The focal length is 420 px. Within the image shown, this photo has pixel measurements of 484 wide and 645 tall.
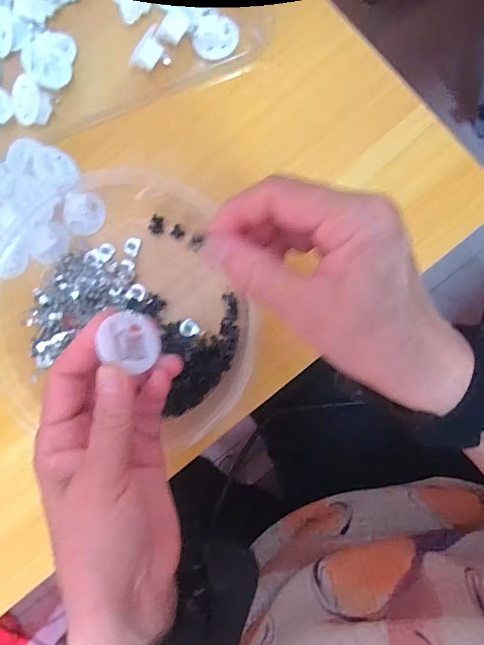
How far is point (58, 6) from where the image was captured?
1.055ft

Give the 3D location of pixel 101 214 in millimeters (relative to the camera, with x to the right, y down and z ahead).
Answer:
(-107, -82, 318)

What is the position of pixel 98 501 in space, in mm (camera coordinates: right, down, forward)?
(-65, 80, 187)

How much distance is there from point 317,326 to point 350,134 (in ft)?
0.623

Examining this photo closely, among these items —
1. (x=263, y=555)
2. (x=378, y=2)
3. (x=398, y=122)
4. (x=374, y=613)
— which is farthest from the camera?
(x=378, y=2)

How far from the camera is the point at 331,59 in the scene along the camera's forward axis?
1.011ft

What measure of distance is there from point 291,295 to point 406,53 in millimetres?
861

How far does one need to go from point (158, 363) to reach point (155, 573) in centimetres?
10.3

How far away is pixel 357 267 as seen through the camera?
17.3cm

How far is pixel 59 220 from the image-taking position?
1.032ft

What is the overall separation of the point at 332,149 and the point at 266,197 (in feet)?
0.487

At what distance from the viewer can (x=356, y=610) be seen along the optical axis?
25.3cm

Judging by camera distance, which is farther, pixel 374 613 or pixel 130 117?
pixel 130 117

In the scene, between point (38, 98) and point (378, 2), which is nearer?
point (38, 98)

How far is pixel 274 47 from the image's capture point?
31.0 cm

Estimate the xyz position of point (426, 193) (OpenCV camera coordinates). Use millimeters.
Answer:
(133, -93, 300)

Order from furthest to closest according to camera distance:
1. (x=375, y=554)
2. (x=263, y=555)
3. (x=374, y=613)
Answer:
1. (x=263, y=555)
2. (x=375, y=554)
3. (x=374, y=613)

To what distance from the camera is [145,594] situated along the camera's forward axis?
199 mm

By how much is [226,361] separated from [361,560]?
0.159 metres

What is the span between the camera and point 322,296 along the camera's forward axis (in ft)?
0.596

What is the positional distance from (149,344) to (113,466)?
2.54 inches

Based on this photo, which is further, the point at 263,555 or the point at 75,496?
the point at 263,555

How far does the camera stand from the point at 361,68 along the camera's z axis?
30.9 centimetres
